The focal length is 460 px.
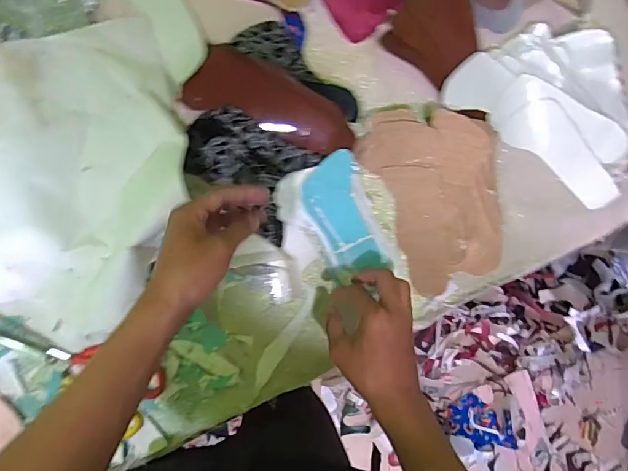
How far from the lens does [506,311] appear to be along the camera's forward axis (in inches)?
53.92

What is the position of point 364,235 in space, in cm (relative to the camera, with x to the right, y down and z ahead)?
(6.0, 0.0, 54.3)

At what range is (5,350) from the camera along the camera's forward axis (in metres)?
0.552

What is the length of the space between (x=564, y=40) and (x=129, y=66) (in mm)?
509

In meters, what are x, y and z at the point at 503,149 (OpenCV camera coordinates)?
(0.239, -0.108, 0.575)

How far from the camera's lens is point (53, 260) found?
548 mm

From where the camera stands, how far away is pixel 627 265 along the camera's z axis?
133.6cm

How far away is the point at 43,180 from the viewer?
531mm

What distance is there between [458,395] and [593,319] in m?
0.463

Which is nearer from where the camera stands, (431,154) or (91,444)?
(91,444)

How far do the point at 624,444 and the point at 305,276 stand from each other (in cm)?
148.0

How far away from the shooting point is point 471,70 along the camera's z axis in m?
0.549

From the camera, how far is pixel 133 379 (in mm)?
355

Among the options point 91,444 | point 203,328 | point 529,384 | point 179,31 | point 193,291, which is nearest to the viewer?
point 91,444

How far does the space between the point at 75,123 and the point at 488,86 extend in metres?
0.485

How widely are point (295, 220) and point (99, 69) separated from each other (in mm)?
279

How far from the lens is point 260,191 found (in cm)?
45.5

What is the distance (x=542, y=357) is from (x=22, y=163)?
55.40 inches

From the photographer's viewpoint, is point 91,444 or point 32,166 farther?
point 32,166

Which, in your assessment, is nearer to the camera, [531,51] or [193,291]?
[193,291]

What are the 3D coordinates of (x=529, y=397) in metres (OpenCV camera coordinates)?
(0.669, 0.502, 1.400)

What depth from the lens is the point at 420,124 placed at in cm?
54.0

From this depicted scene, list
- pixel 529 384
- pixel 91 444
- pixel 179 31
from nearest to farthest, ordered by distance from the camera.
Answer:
pixel 91 444, pixel 179 31, pixel 529 384
